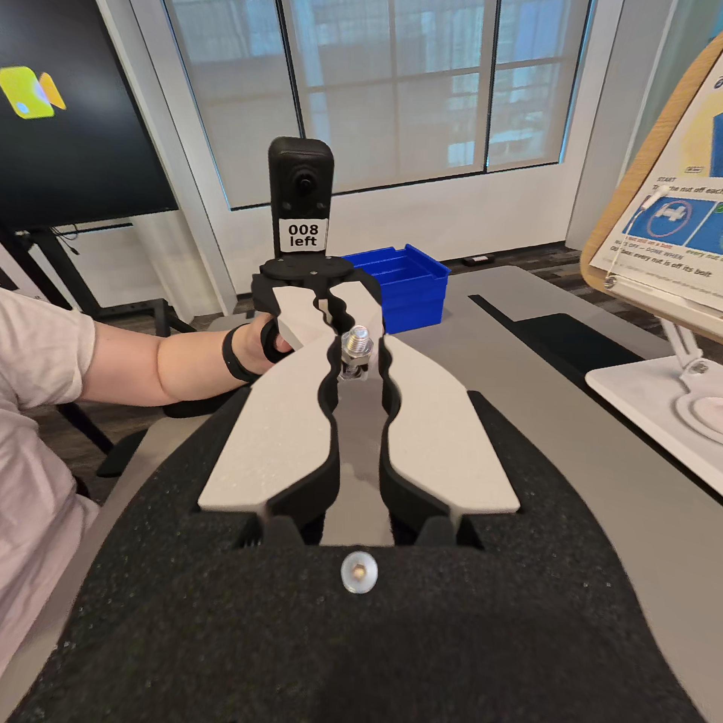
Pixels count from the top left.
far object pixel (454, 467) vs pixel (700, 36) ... pixel (700, 36)
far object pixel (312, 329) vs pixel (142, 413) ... pixel (142, 413)
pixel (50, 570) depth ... 29.5 centimeters
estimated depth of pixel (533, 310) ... 56.9 centimeters
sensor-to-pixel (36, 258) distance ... 209.1 centimeters
